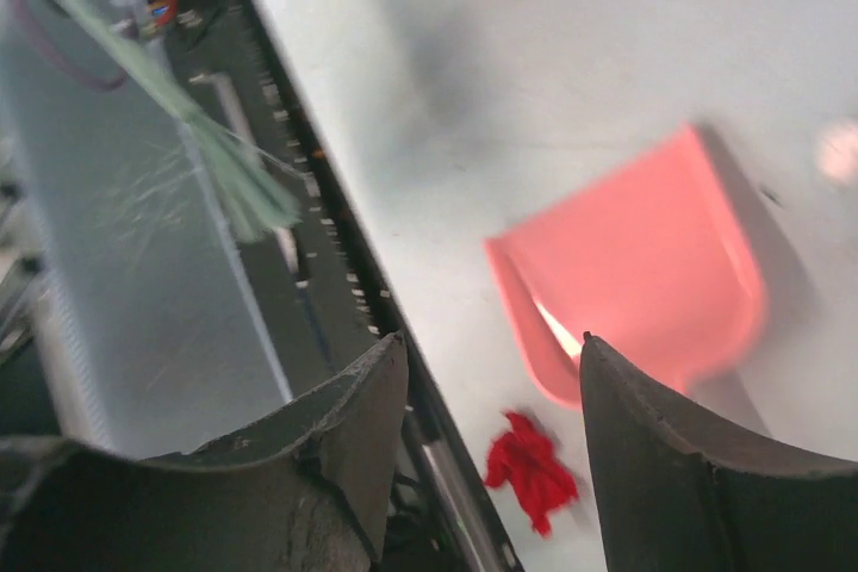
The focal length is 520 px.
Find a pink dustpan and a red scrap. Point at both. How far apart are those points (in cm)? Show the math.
Pink dustpan: at (626, 267), depth: about 30.5 cm
Red scrap: at (524, 464), depth: about 32.9 cm
Offset across the image: about 13.8 cm
Depth offset = 32.9 - 30.5 = 2.4 cm
Total distance = sqrt(offset across the image^2 + depth offset^2) = sqrt(13.8^2 + 2.4^2) = 14.0 cm
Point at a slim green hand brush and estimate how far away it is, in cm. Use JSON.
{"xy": [257, 203], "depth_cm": 26.7}
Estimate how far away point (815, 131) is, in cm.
25.4
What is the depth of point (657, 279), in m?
0.296
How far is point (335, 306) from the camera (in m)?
0.424
